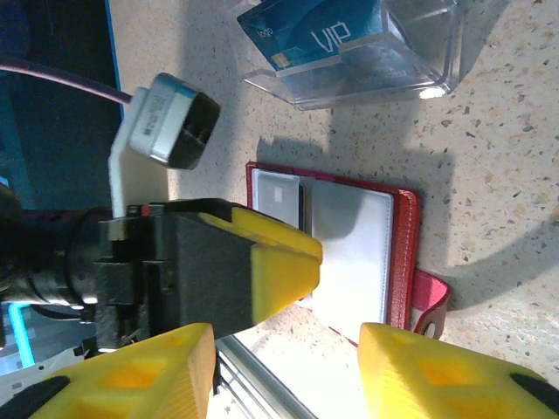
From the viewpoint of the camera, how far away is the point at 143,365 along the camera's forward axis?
7.0 cm

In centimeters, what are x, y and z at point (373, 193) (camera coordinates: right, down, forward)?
(4.8, -1.0, 17.8)

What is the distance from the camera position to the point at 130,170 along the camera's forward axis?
0.568ft

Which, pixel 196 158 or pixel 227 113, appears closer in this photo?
pixel 196 158

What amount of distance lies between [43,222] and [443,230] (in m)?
0.213

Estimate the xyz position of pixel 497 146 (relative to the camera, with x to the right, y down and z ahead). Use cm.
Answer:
(8.6, -2.6, 13.4)

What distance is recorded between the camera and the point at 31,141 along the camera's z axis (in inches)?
24.73

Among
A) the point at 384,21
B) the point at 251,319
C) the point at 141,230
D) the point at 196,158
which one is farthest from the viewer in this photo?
the point at 196,158

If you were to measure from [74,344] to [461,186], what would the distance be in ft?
2.663

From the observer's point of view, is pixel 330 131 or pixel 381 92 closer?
pixel 381 92

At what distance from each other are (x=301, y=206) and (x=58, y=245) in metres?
0.142

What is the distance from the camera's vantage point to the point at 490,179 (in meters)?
0.138

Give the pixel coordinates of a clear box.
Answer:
[428,44]

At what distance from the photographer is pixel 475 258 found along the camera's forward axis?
14.9cm

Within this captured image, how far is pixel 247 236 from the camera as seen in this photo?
0.492 feet

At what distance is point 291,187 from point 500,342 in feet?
0.471

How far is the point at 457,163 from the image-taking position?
5.83 inches

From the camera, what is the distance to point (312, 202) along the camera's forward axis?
0.220 metres
